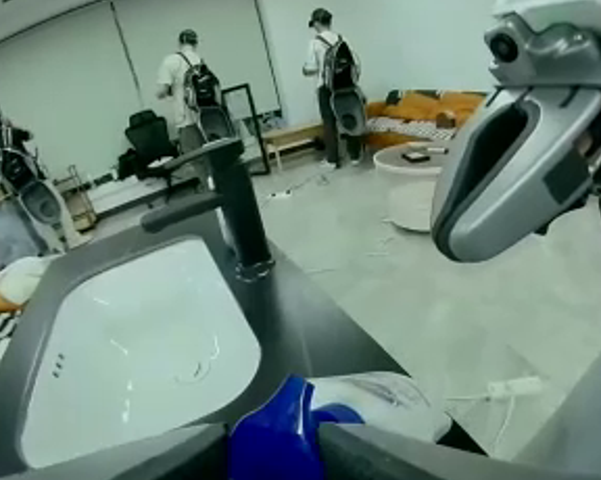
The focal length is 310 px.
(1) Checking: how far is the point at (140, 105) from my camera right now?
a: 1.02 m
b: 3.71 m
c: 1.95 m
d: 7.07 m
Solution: b
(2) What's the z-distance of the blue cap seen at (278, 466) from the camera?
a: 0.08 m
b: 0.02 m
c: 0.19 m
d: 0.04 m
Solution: a
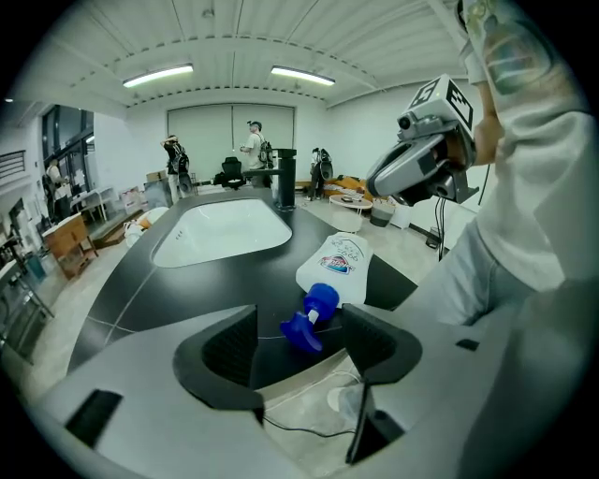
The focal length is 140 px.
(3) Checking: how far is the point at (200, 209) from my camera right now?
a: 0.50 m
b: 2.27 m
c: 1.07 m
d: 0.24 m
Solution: a
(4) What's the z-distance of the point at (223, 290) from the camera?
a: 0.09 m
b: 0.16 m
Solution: b
